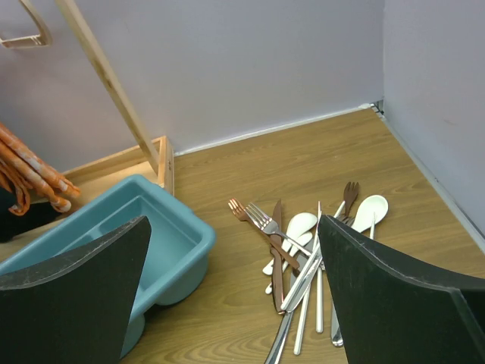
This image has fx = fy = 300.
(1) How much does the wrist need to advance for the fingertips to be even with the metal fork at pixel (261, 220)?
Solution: 8.3 inches
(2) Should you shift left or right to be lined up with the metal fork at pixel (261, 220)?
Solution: Right
